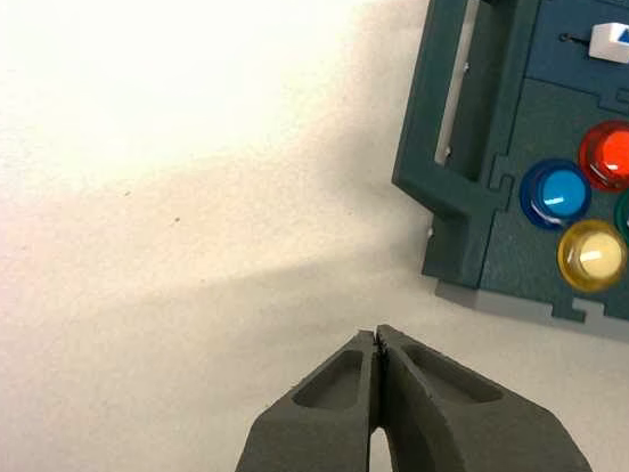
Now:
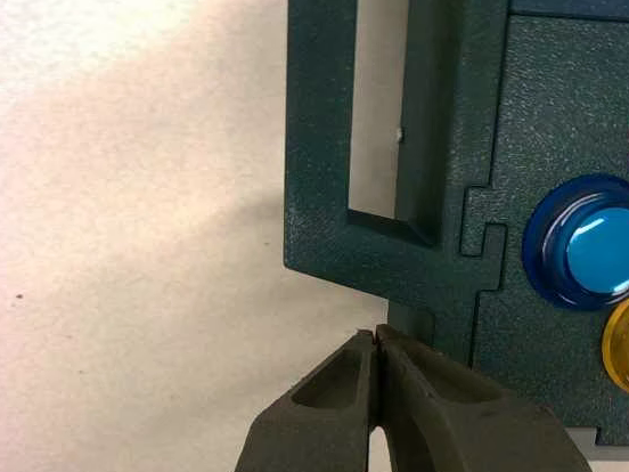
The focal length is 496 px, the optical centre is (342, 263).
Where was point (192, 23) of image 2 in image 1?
[348, 74]
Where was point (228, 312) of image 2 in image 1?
[328, 257]
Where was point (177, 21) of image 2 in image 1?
[340, 71]
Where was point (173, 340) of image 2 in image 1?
[286, 269]
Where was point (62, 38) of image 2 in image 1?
[270, 67]
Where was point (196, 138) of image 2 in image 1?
[335, 140]
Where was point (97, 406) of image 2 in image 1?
[220, 308]
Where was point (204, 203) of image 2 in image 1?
[330, 181]
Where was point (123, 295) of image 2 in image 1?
[261, 231]
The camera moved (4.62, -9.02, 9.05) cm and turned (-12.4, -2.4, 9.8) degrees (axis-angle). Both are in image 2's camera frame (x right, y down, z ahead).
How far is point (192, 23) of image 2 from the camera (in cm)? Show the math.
In image 1: (348, 74)
Lens distortion: small
Without the rotation = (348, 74) rotated by (12.4, 2.4, -9.8) degrees = (325, -62)
Parallax in x = 325 - 192 = 133 px
Pixels from centre = 325 - 342 = -17 px
Depth = (focal length * move right - pixels from centre * move ahead) / parallax = (496 * 4.62 - (-17) * 9.05) / 133 = (2291.52 - (-153.85)) / 133 = 2445.37 / 133 = 18.4 cm
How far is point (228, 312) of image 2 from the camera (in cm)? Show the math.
In image 1: (328, 257)
Lens distortion: small
Without the rotation = (328, 257) rotated by (12.4, 2.4, -9.8) degrees = (338, 149)
Parallax in y = 149 - 312 = -163 px
Pixels from centre = 149 - 263 = -114 px
Depth = (focal length * move down - pixels from centre * move ahead) / parallax = (496 * (-9.02) - (-114) * 9.05) / (-163) = (-4473.92 - (-1031.7)) / (-163) = -3442.22 / (-163) = 21.1 cm
